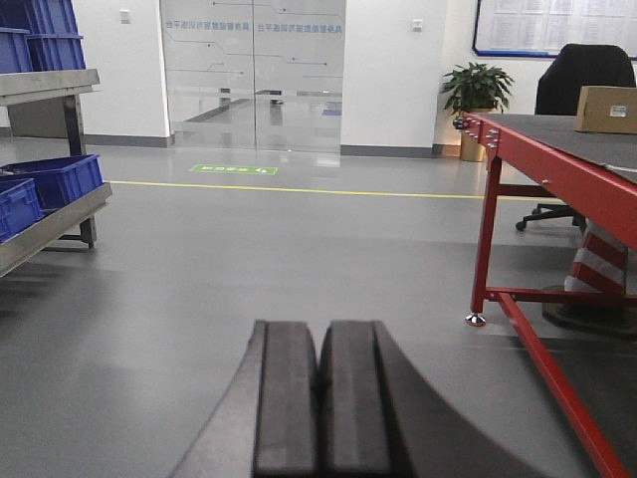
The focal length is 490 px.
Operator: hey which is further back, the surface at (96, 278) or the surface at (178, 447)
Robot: the surface at (96, 278)
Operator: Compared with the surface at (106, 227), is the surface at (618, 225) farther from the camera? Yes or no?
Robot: no
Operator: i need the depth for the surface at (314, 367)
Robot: around 0.10 m
